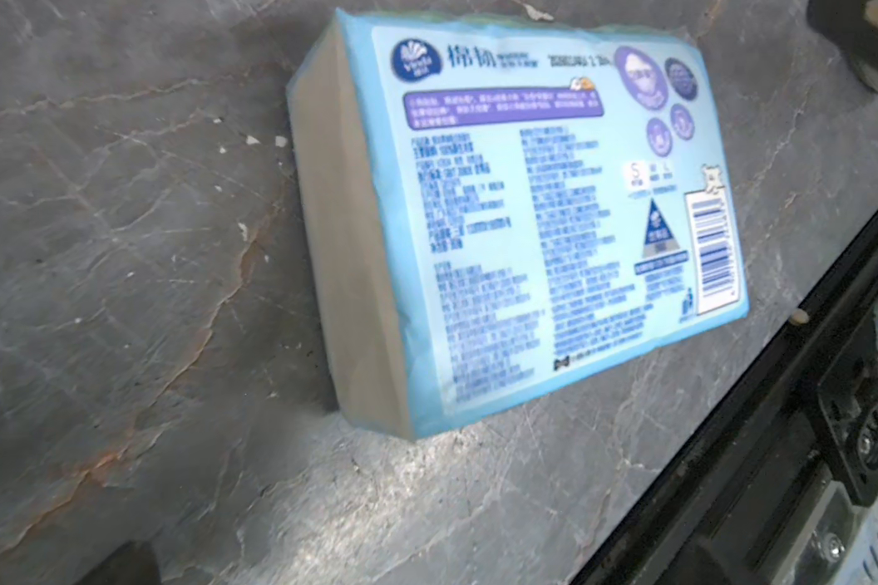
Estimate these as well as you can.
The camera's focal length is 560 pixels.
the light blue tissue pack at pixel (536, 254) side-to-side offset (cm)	3 right
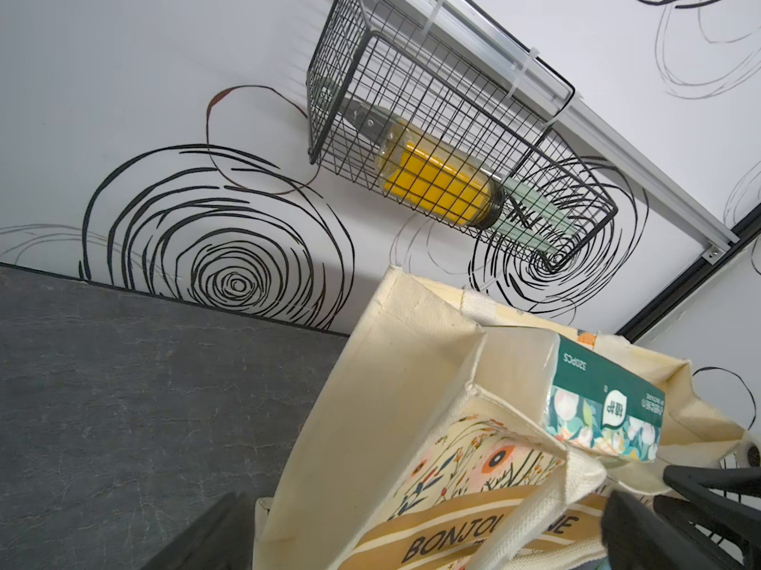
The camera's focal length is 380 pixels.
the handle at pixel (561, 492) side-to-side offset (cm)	6 right
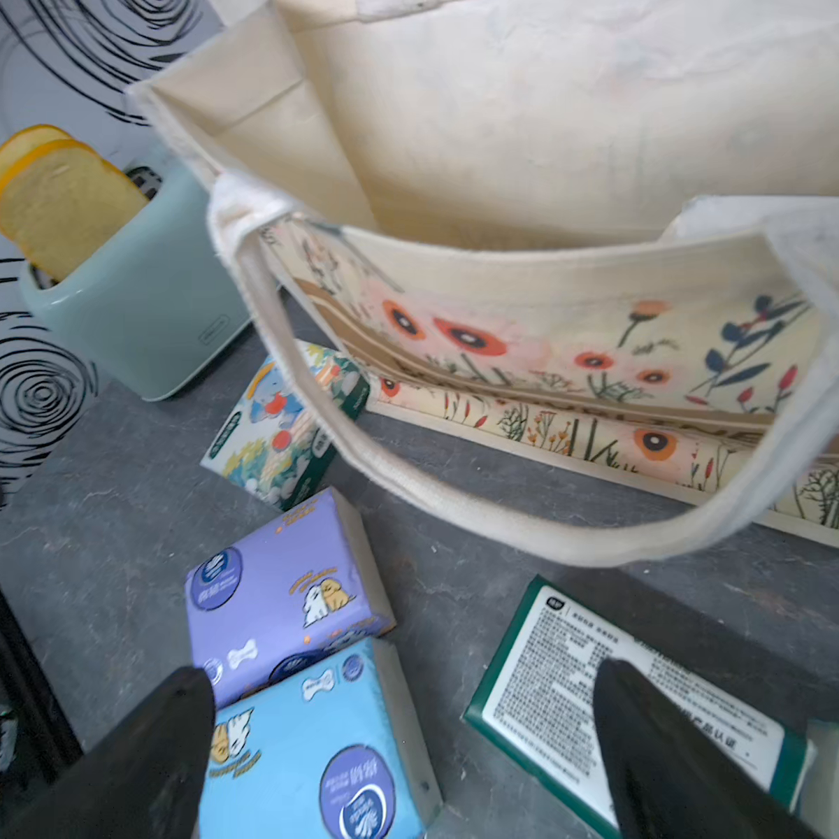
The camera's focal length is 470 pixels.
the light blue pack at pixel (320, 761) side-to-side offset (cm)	5 left
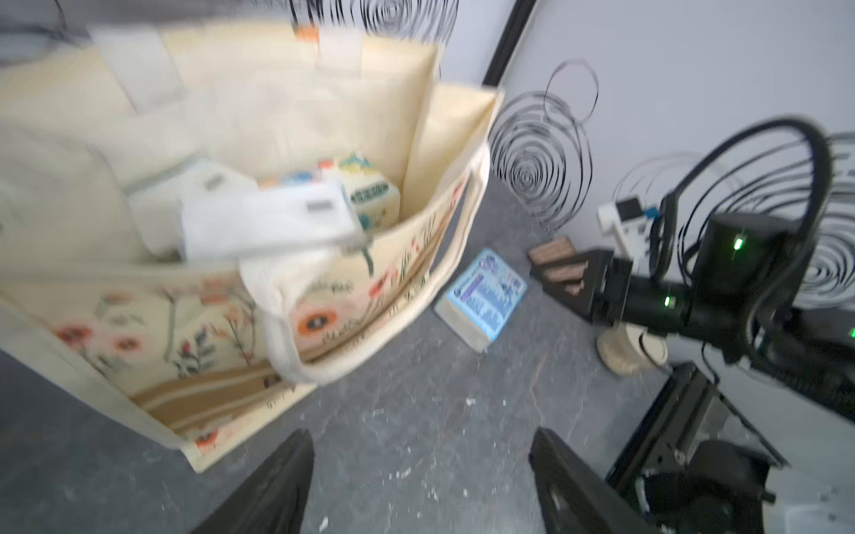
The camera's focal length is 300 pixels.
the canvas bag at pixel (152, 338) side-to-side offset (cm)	14 left
